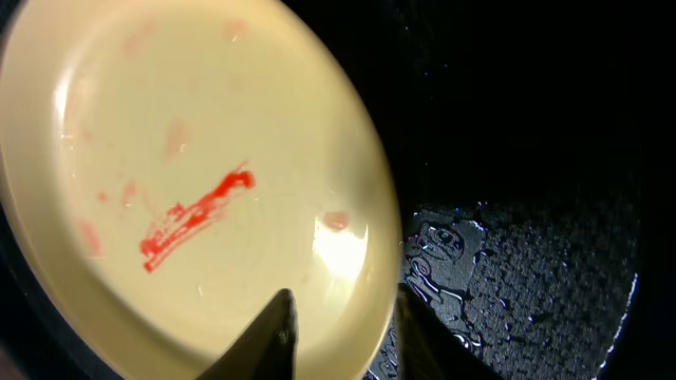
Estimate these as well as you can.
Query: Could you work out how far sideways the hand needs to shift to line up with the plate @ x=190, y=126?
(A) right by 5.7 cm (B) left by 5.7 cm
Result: (B) left by 5.7 cm
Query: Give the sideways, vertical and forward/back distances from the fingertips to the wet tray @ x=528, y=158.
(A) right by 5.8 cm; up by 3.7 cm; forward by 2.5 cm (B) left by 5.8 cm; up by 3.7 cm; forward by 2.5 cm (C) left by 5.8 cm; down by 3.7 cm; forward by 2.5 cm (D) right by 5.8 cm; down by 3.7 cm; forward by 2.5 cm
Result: (A) right by 5.8 cm; up by 3.7 cm; forward by 2.5 cm
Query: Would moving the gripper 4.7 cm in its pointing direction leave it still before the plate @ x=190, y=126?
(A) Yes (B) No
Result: (A) Yes
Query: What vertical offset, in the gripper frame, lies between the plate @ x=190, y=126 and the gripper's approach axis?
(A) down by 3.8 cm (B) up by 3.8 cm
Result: (B) up by 3.8 cm
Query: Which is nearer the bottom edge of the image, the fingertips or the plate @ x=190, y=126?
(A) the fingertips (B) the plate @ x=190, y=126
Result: (A) the fingertips
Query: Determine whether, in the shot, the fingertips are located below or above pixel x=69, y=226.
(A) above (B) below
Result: (B) below
